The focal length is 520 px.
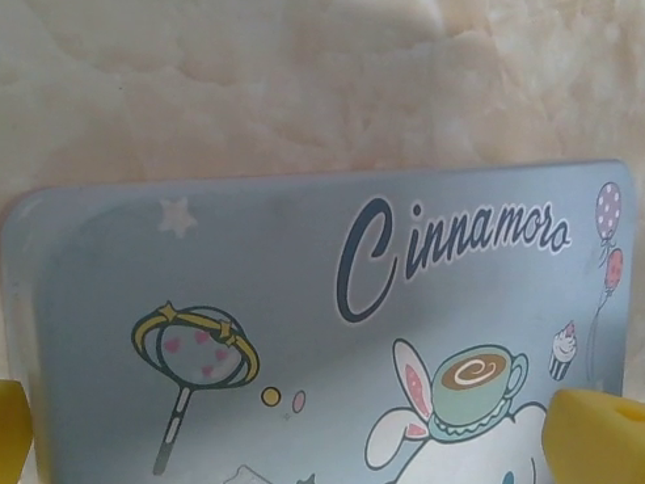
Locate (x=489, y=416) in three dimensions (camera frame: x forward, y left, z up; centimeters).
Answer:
(13.0, -4.0, -4.2)

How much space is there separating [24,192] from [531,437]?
14.8cm

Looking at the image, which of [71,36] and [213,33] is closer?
[71,36]

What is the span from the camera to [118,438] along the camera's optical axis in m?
0.076

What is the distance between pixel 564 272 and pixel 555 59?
0.176m

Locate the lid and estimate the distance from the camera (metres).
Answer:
(306,298), 0.090 metres

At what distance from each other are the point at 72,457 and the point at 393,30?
0.181 meters

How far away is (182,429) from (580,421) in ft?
0.213

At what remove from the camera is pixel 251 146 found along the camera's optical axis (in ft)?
0.541

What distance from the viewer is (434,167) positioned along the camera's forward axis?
223mm

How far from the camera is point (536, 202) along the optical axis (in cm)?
13.0

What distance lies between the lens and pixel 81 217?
0.221ft

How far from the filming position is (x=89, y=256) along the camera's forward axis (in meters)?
0.069

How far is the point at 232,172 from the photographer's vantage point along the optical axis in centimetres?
16.2

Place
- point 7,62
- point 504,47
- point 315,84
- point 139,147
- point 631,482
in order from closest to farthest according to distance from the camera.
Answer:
point 631,482
point 7,62
point 139,147
point 315,84
point 504,47

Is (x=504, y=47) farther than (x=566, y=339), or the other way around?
(x=504, y=47)

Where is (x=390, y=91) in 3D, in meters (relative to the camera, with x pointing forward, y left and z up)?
(0.201, -0.026, 0.059)

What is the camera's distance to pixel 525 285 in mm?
132
